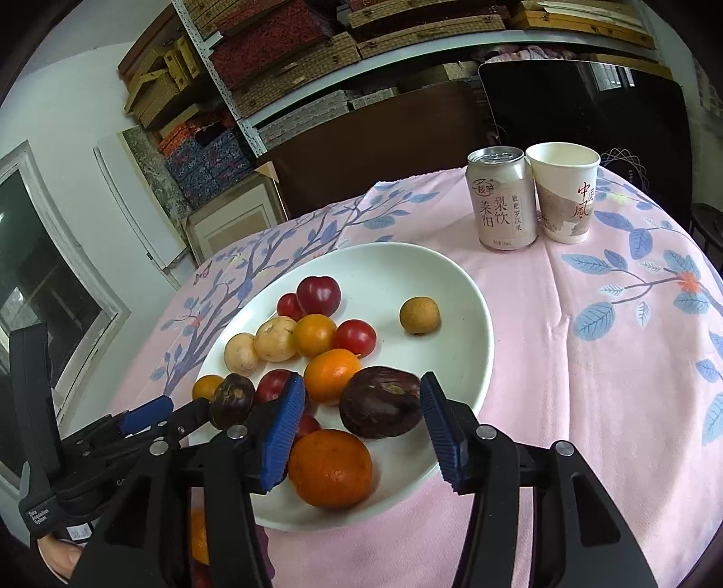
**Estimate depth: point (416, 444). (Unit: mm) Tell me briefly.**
From where the picture was taken, point (416, 444) is about 143 mm away.

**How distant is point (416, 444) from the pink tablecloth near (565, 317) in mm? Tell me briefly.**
The real-world distance between the pink tablecloth near (565, 317) and point (416, 444) is approximately 139 mm.

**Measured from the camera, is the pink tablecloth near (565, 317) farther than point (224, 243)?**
Nope.

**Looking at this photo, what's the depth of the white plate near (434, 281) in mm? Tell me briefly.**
Looking through the camera, the white plate near (434, 281) is about 219 mm away.

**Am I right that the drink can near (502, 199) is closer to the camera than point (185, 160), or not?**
Yep.

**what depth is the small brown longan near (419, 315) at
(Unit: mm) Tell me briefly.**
The estimated depth of the small brown longan near (419, 315) from the camera is 194 mm.

